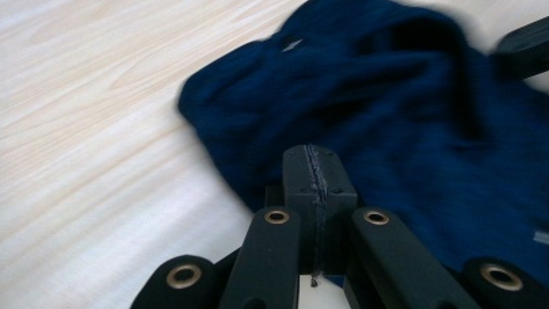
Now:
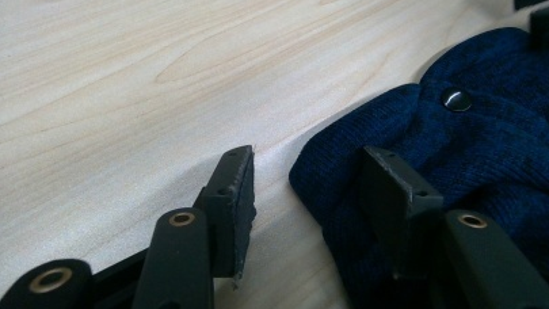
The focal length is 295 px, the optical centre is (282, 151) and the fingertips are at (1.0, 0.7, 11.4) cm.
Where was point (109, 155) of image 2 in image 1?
[77, 138]
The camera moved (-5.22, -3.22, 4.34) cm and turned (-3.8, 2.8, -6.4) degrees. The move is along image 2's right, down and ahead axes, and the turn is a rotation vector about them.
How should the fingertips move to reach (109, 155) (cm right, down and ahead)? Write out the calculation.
In image 1: (77, 138)
Lens distortion: small
With the camera's turn undone = (77, 138) rotated by (3.8, -2.8, 6.4) degrees = (57, 93)
Parallax in y = 93 - 155 = -62 px
Pixels from centre = 93 - 151 = -58 px
Depth = (focal length * move down - pixels from centre * move ahead) / parallax = (295 * (-3.22) - (-58) * 4.34) / (-62) = (-949.9 - (-251.72)) / (-62) = -698.18 / (-62) = 11.3 cm
Right of the camera = (x - centre x) * depth / focal length = (109 - 282) * 11.3 / 295 = -6.6 cm
Down from the camera = (y - centre y) * depth / focal length = (155 - 151) * 11.3 / 295 = 0.2 cm
Offset = (right, down, depth) - fingertips = (-6.6, 0.2, 11.3) - (1.0, 0.7, 11.4) = (-7.6, -0.5, -0.1) cm
Between the fingers? no
